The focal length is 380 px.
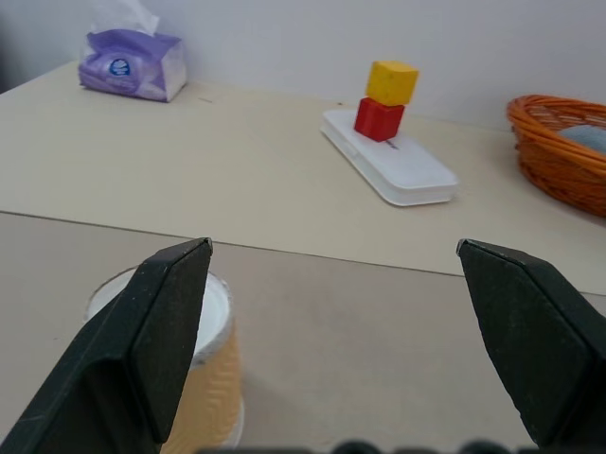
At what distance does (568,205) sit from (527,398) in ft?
1.539

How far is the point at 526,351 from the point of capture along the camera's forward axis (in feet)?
0.239

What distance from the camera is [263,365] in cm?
21.5

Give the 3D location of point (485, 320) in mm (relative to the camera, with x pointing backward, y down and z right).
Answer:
(-89, 23, 44)

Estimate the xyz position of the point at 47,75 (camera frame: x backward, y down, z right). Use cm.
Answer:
(-54.2, -22.2, -37.1)

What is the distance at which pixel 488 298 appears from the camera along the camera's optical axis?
0.288ft

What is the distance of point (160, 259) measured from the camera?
0.080 metres

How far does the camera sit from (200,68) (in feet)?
1.968

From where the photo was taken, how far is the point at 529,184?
18.78 inches

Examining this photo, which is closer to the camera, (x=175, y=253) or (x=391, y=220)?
(x=175, y=253)

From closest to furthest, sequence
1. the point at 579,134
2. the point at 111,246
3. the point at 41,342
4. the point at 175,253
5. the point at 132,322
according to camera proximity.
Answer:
the point at 132,322
the point at 175,253
the point at 41,342
the point at 111,246
the point at 579,134

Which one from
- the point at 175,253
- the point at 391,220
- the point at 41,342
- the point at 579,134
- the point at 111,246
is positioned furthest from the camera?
the point at 579,134

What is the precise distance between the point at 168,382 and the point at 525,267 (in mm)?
75

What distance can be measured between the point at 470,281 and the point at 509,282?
0.061 ft

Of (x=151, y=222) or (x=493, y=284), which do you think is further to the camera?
(x=151, y=222)

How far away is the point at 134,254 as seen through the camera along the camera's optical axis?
0.270 metres

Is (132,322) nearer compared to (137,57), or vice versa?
(132,322)

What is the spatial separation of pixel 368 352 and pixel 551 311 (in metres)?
0.179

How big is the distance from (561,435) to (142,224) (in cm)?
29.3

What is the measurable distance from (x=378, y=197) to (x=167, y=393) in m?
0.345

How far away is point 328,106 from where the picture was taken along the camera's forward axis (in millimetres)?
603

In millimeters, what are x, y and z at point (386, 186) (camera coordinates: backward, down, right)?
(-388, -41, 88)

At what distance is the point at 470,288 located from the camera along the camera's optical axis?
0.322 feet
